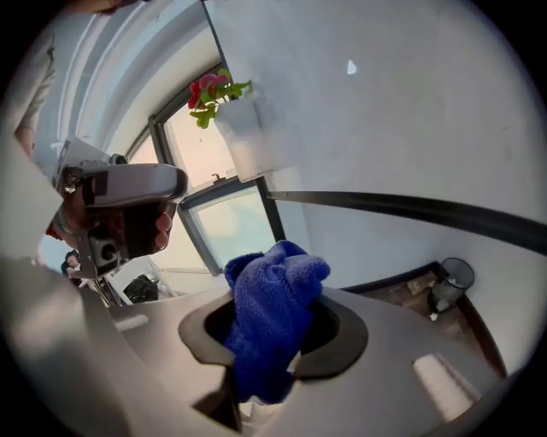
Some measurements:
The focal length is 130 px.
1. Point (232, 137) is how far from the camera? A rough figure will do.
21 cm
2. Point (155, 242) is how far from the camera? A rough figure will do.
11 cm
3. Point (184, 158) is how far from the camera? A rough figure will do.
91 cm
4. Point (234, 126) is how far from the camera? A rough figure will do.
20 cm
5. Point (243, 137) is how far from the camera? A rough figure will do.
21 cm
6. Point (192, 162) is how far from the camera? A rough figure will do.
91 cm
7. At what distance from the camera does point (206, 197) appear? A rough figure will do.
99 cm
